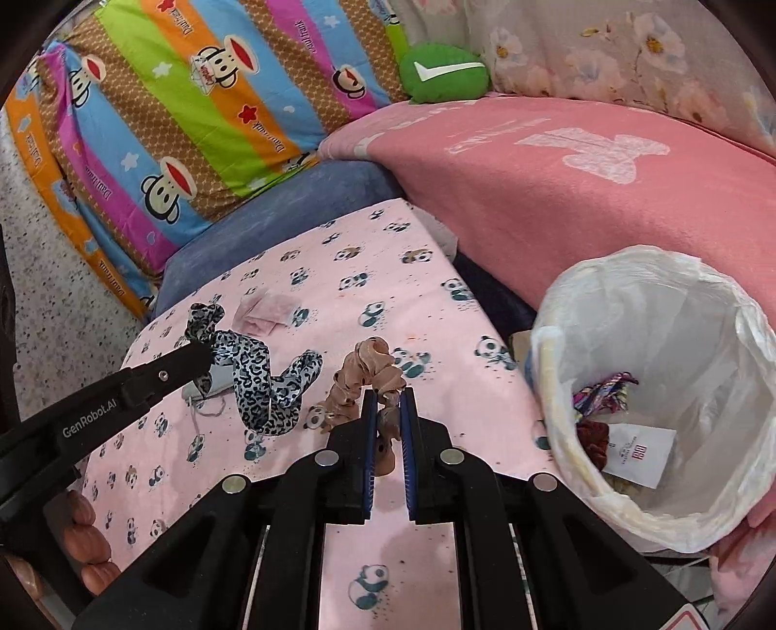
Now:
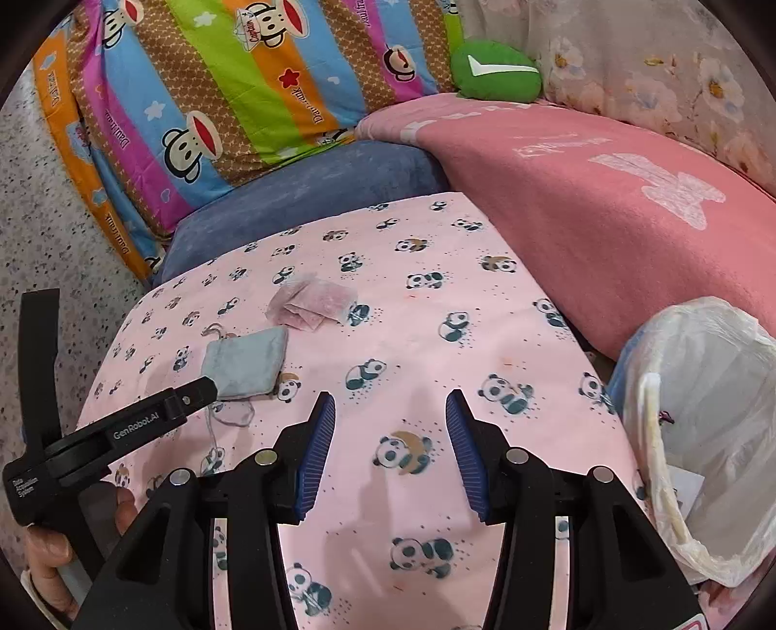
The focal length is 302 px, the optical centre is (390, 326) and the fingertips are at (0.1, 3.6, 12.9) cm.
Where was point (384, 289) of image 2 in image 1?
[322, 293]
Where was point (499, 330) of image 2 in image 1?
[408, 311]
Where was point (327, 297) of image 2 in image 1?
[276, 307]
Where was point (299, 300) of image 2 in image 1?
[255, 312]
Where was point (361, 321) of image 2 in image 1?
[302, 322]
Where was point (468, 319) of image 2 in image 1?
[383, 306]
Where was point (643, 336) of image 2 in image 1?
[547, 294]
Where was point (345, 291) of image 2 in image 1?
[291, 300]
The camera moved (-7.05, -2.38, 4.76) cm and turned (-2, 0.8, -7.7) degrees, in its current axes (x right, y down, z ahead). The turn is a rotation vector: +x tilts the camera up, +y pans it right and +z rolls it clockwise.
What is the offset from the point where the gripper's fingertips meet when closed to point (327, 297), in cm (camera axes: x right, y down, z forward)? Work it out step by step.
Same point in image 1: (276, 307)
Lens distortion: too large to triangulate
Estimated depth ~ 26.8 cm
Right of the camera = (x - centre x) * depth / focal length = (327 - 390) * 26.8 / 302 = -5.6 cm
Down from the camera = (y - centre y) * depth / focal length = (297 - 326) * 26.8 / 302 = -2.6 cm
From the fingertips = (right, down, depth) - fingertips = (-5.6, -2.6, 26.8) - (0.1, 3.6, 12.9) = (-5.7, -6.2, 13.9) cm
If I closed now, would that point be between the fingertips? no
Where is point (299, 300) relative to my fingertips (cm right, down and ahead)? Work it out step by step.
Same point in image 1: (255, 312)
Lens distortion: too large to triangulate
Estimated depth ~ 26.6 cm
Right of the camera ~ -8.3 cm
Down from the camera ~ -2.4 cm
From the fingertips = (right, down, depth) - fingertips = (-8.3, -2.4, 26.6) - (0.1, 3.6, 12.9) = (-8.4, -6.0, 13.7) cm
If I closed now, would that point be between the fingertips? no
